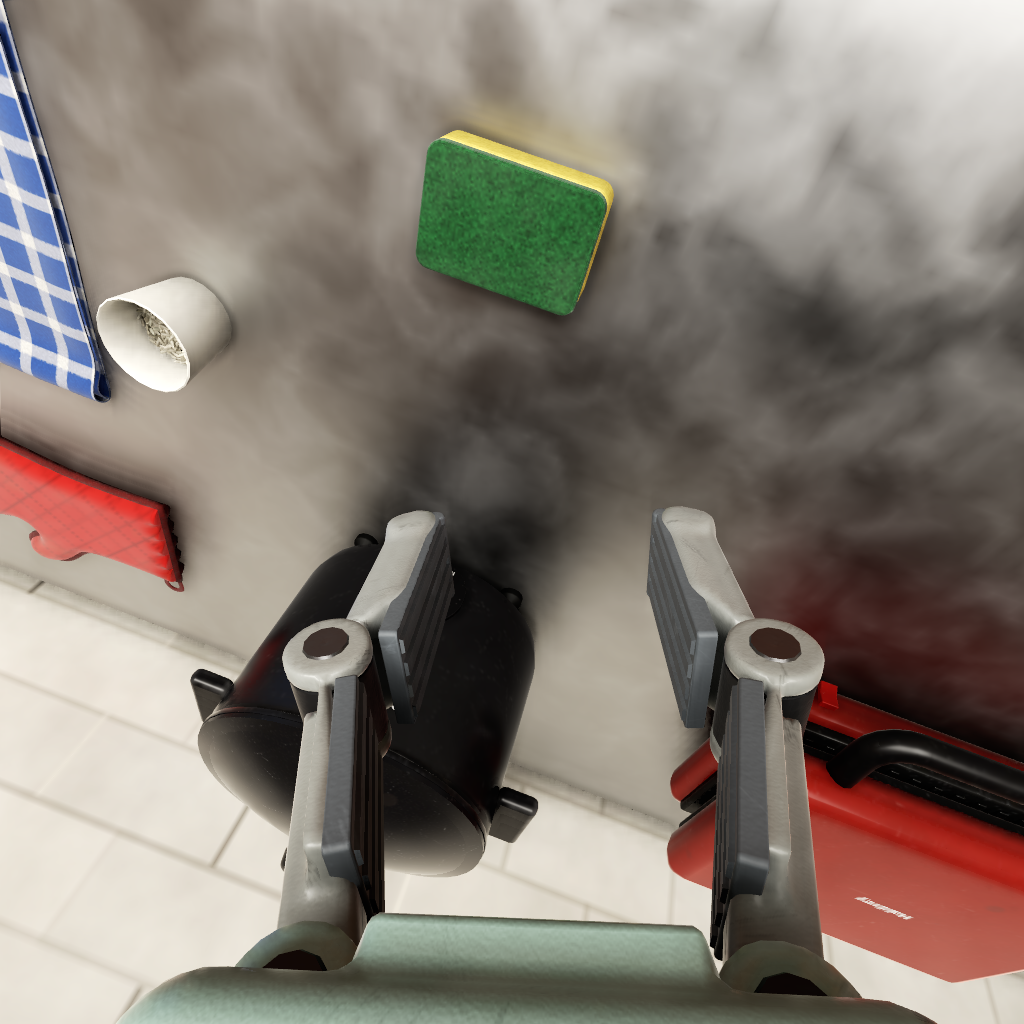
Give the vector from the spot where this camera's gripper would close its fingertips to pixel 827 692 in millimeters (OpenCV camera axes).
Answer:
(248, 130, 344)

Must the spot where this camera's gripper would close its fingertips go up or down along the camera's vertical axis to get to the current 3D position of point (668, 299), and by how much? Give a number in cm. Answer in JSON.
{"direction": "up", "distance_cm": 13.9}

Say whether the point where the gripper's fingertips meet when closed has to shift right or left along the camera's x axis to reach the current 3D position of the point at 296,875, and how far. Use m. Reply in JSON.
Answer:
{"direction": "left", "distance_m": 0.036}

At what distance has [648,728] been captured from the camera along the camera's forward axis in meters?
0.630

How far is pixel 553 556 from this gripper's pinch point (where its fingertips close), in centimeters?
36.8

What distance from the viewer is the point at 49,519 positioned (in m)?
0.630

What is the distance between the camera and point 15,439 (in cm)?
60.1

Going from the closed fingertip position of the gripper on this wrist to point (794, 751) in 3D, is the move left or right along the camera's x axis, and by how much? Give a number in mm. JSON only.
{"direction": "right", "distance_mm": 34}

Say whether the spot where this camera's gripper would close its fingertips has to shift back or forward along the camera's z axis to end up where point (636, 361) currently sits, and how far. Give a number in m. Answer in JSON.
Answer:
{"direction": "forward", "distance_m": 0.235}

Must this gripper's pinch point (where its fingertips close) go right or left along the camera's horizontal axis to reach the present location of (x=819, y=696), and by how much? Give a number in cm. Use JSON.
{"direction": "right", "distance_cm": 24.0}

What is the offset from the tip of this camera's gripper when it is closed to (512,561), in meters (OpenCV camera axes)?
(-0.008, 0.027, 0.384)

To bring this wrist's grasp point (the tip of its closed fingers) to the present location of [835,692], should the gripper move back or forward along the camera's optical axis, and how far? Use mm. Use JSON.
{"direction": "forward", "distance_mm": 345}

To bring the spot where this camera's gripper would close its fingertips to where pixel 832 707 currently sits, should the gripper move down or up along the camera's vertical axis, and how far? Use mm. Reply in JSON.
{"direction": "down", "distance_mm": 140}

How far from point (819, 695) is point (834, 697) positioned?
1.2 cm

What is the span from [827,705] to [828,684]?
0.060 feet

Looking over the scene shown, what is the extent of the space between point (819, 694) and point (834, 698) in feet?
0.038

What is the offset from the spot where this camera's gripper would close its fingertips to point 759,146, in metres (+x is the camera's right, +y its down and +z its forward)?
(0.111, -0.192, 0.149)

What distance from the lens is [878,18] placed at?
24.6cm

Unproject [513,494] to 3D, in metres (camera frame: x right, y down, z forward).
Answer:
(0.001, -0.014, 0.469)

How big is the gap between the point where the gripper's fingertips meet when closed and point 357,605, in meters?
0.044
